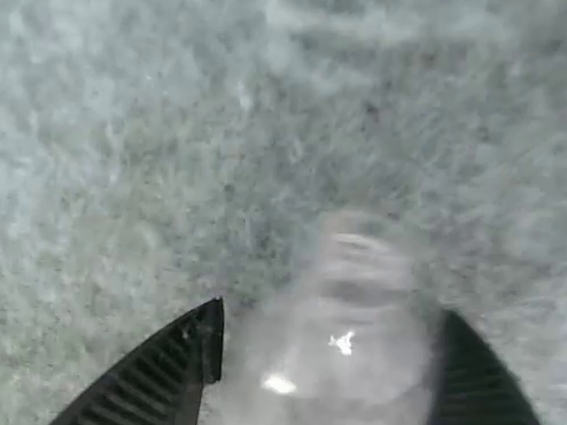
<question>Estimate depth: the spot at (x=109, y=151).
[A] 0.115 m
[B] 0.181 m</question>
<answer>A</answer>
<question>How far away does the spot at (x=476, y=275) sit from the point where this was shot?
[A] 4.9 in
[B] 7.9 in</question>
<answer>A</answer>
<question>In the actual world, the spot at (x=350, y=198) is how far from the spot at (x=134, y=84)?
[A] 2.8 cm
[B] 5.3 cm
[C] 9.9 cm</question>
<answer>B</answer>
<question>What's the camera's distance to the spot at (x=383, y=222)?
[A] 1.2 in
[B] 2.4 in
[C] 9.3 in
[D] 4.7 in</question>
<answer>D</answer>
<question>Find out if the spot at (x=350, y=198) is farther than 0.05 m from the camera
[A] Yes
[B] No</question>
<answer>A</answer>
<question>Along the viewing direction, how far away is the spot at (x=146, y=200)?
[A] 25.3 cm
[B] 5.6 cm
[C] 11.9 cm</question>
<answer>C</answer>
